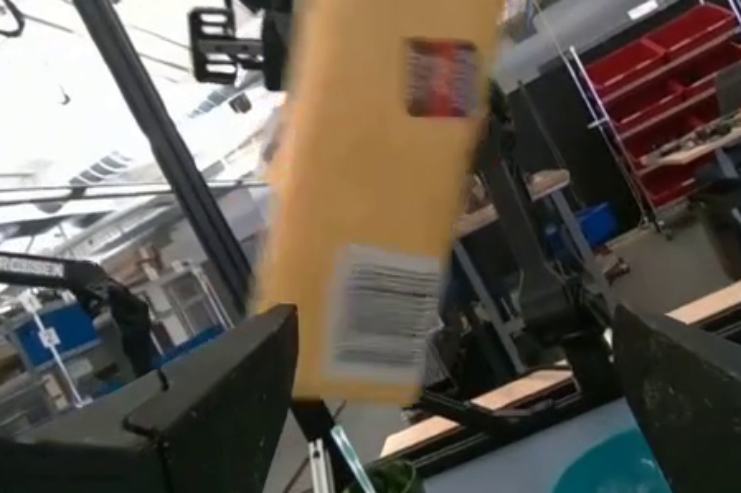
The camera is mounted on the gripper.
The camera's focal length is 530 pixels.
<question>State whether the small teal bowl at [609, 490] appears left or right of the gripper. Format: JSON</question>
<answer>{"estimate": "right"}</answer>
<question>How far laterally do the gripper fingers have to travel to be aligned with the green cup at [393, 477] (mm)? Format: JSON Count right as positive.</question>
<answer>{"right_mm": -19}</answer>
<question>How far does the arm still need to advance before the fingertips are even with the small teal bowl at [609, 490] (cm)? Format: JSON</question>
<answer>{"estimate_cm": 22.7}</answer>
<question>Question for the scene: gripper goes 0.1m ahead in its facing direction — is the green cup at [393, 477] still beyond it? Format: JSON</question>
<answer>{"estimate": true}</answer>
